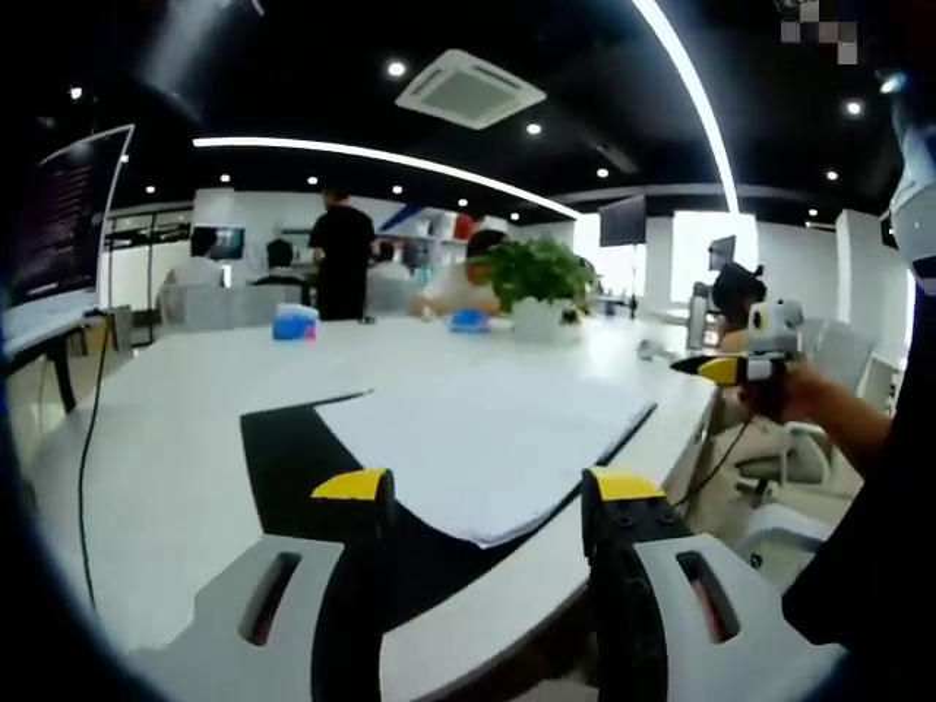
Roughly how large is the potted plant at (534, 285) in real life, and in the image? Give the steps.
True span ≈ 27.7 cm
Opposite edges: (491, 250), (564, 309)
Apparent span = √((564 − 491)² + (309 − 250)²) = 94 px
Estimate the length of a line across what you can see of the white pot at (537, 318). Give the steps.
True span ≈ 13.8 cm
Opposite edges: (514, 317), (559, 323)
Apparent span = √((559 − 514)² + (323 − 317)²) = 45 px
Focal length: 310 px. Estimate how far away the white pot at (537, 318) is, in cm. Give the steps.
Depth = focal length × true span ÷ apparent span = 310 × 13.8 ÷ 45 = 95.1 cm
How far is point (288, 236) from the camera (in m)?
4.06
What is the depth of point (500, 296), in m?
0.87
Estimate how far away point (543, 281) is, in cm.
82.3
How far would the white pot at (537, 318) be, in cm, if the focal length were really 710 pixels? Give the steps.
Depth = focal length × true span ÷ apparent span = 710 × 13.8 ÷ 45 = 217.7 cm
